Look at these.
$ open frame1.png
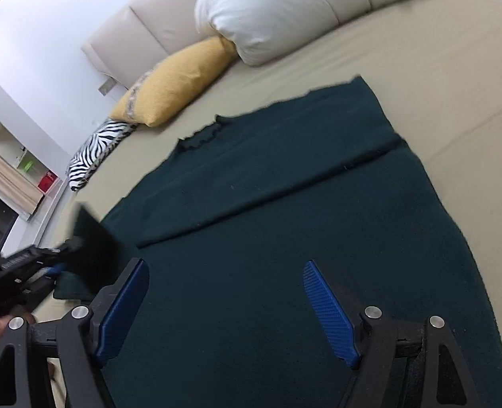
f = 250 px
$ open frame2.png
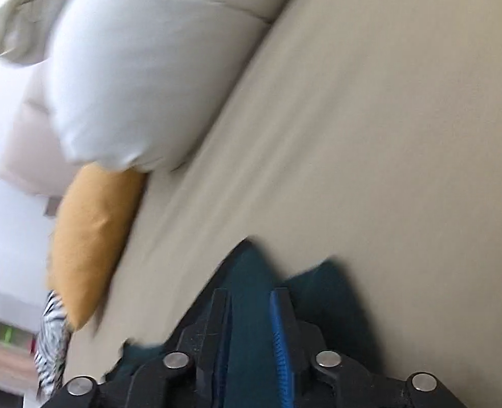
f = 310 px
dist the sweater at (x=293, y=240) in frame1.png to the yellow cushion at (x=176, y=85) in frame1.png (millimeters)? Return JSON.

{"estimate_mm": 556}

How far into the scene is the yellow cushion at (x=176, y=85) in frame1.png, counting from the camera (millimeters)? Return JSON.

{"estimate_mm": 579}

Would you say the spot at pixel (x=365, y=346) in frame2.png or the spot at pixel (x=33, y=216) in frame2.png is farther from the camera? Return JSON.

{"estimate": "spot at pixel (x=33, y=216) in frame2.png"}

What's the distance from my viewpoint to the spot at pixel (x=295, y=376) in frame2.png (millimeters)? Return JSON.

{"estimate_mm": 71}

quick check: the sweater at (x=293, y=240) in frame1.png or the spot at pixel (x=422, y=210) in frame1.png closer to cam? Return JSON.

{"estimate": "spot at pixel (x=422, y=210) in frame1.png"}

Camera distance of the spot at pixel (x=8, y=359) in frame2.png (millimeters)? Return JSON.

{"estimate_mm": 1870}

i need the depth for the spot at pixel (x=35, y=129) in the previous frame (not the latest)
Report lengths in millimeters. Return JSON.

{"estimate_mm": 1499}

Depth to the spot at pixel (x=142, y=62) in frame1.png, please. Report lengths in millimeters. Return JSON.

{"estimate_mm": 1546}

